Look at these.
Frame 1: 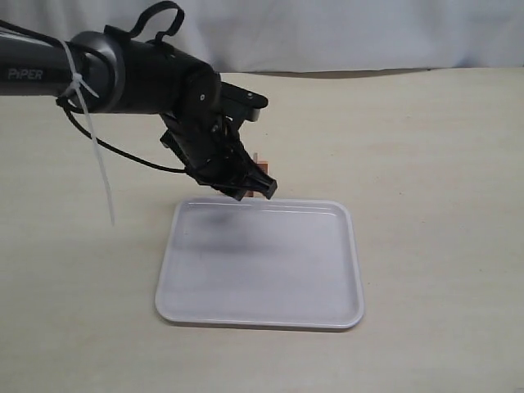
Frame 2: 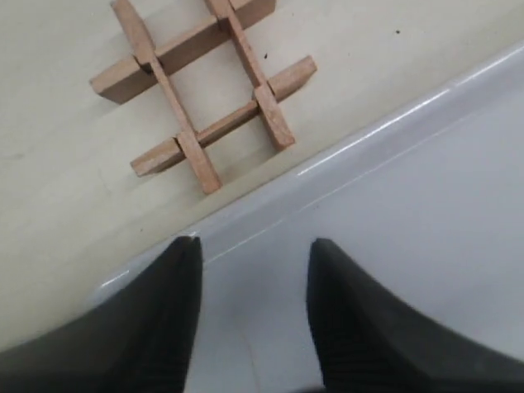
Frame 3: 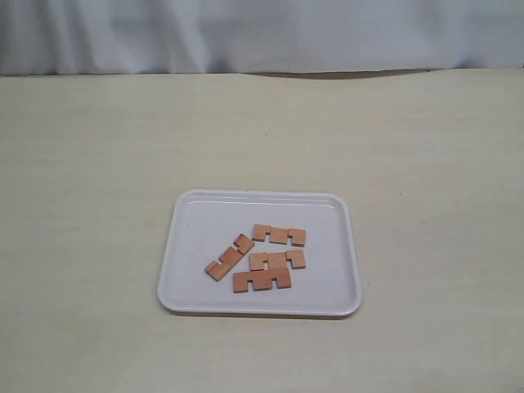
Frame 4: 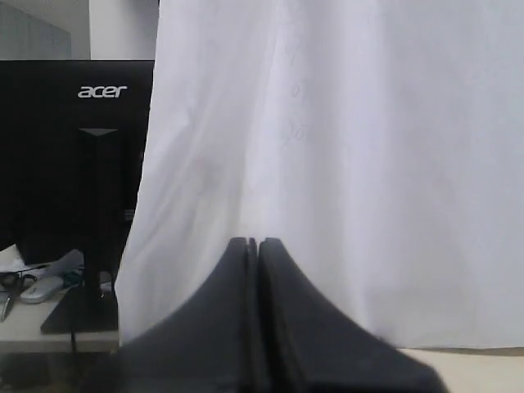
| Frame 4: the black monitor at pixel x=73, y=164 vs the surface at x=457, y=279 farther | black monitor at pixel x=73, y=164 |
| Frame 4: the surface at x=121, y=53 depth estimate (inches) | 101 |
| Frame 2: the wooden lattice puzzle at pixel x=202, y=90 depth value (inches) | 6 |
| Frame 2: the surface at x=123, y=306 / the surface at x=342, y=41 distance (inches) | 5 |
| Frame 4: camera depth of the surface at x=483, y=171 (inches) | 27 |
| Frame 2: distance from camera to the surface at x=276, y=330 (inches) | 7 |
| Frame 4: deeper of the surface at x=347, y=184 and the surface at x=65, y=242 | surface at x=65, y=242 |
